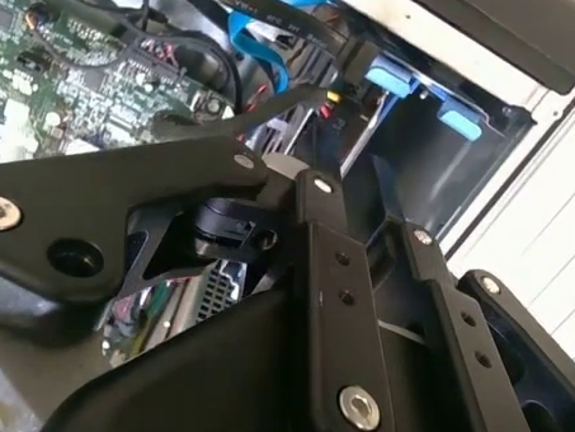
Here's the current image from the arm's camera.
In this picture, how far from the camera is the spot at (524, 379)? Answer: 0.100m
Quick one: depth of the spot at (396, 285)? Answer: 0.113m
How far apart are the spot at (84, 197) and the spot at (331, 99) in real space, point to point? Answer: 0.117m
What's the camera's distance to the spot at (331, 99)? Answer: 0.180m
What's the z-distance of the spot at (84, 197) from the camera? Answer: 0.081m
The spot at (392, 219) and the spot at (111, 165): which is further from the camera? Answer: The spot at (392, 219)
